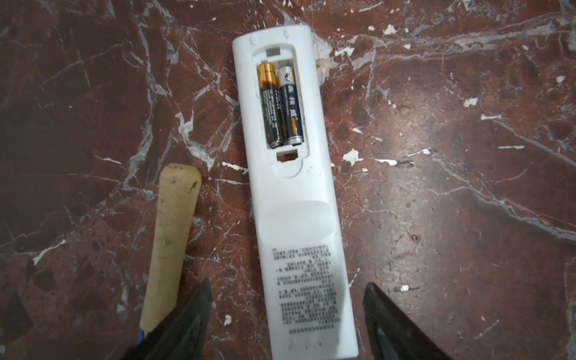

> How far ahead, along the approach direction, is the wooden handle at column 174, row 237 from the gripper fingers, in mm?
30 millimeters or so.
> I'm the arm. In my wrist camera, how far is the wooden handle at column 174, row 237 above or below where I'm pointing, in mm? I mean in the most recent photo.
Moving 8 millimeters up aligns it.
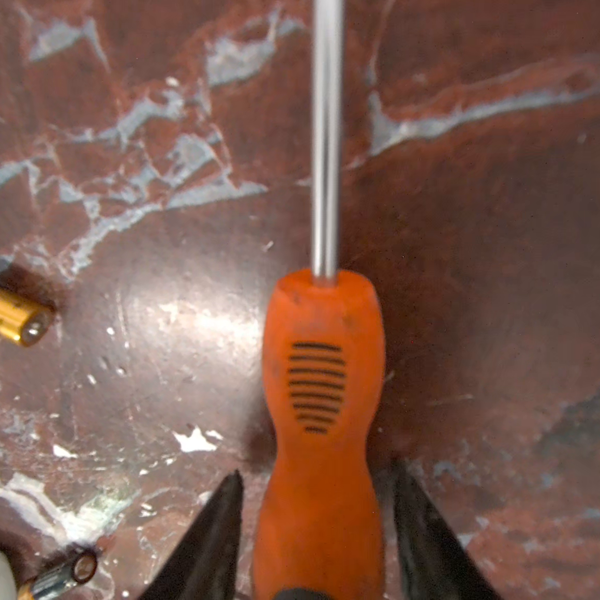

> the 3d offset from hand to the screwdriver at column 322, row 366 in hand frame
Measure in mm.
Estimate: 2 millimeters right, 47 millimeters up and 10 millimeters back.
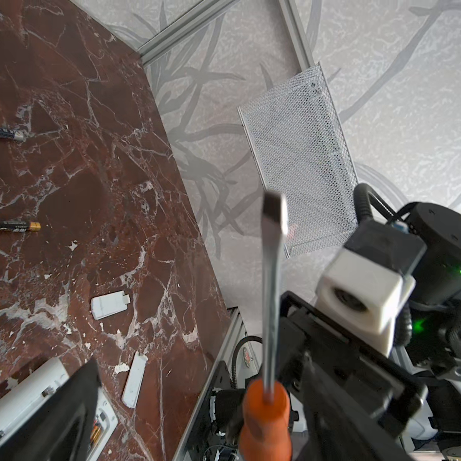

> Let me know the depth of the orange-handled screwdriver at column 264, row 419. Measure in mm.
About 112 millimeters.
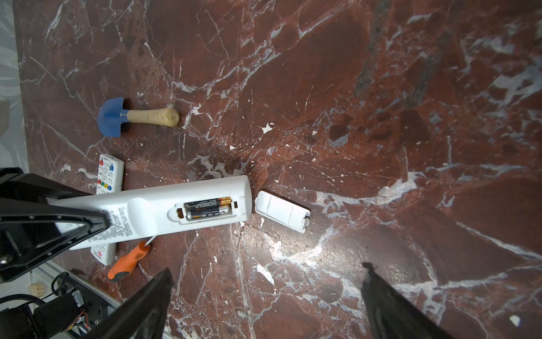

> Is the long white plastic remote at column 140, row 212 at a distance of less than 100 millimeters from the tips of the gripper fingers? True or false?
false
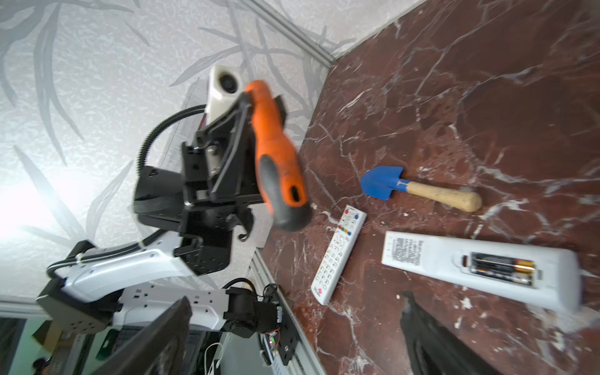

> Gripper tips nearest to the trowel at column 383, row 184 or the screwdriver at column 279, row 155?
It's the screwdriver.
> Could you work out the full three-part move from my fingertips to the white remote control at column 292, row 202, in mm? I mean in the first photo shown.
Shift 5 millimeters right, 26 millimeters up and 34 millimeters forward.
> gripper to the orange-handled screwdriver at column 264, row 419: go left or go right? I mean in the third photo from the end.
The answer is right.
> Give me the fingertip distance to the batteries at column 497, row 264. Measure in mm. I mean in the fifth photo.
240 millimeters.
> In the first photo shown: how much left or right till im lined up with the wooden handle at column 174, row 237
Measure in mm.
That's 64 millimeters left.
